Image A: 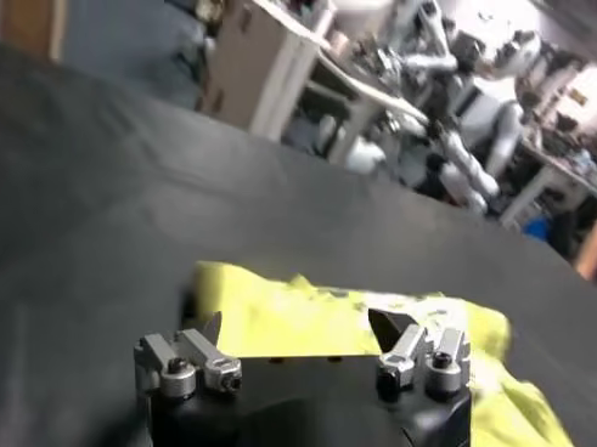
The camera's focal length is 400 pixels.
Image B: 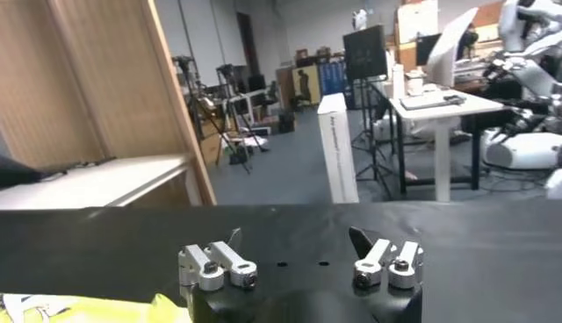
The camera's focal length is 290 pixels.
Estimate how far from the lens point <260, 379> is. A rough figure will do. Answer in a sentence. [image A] That's 160 mm.
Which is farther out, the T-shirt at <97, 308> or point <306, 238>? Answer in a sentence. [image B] Point <306, 238> is further.
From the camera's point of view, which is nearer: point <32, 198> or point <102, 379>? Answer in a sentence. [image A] The nearer one is point <102, 379>.
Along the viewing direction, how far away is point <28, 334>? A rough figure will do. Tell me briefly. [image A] Close to 224 mm.
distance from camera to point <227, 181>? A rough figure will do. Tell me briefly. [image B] Roughly 3483 mm from the viewpoint.
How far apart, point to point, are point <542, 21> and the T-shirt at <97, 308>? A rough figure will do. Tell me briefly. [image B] About 3160 mm.
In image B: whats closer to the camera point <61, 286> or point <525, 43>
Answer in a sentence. The closer one is point <61, 286>.
